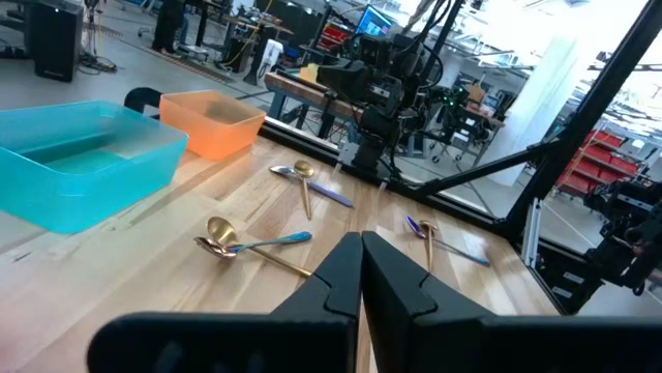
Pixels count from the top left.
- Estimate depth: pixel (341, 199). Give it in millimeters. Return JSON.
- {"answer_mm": 599}
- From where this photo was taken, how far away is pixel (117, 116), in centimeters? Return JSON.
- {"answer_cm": 44.3}
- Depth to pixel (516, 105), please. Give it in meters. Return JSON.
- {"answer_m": 4.592}
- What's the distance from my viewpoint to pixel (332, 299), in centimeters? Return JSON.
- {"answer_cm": 6.3}
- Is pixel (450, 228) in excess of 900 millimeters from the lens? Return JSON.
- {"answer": false}
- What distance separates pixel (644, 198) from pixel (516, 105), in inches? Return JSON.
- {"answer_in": 176.2}
